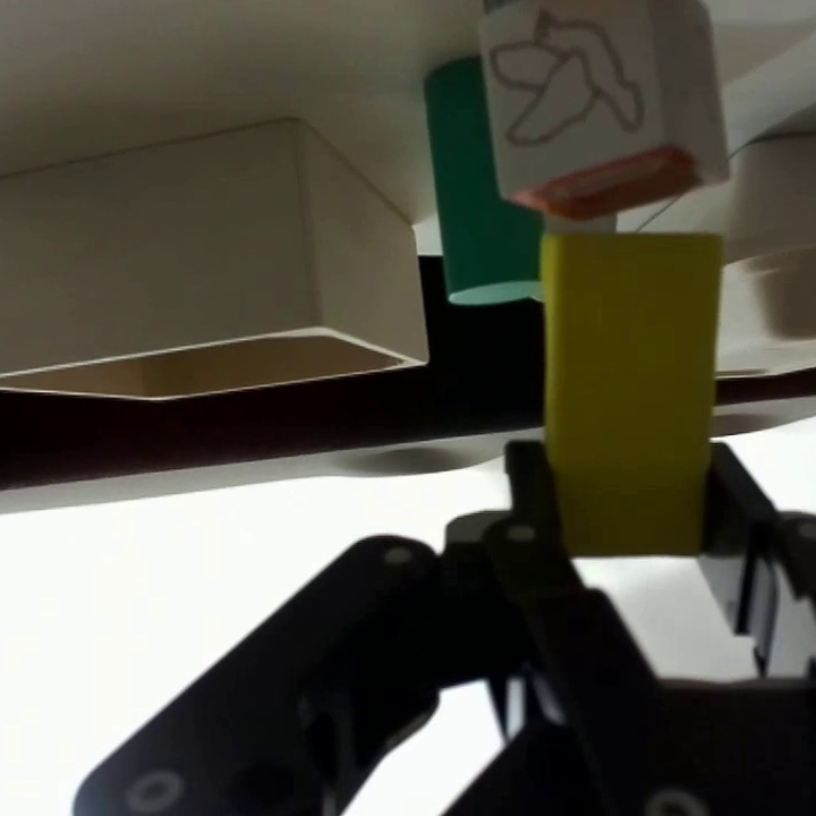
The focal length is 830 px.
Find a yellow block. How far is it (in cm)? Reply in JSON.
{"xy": [630, 285], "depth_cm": 14.1}
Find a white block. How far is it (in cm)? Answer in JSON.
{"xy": [187, 268], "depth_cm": 24.4}
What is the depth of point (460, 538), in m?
0.133
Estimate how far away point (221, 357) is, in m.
0.368
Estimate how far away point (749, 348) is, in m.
0.330
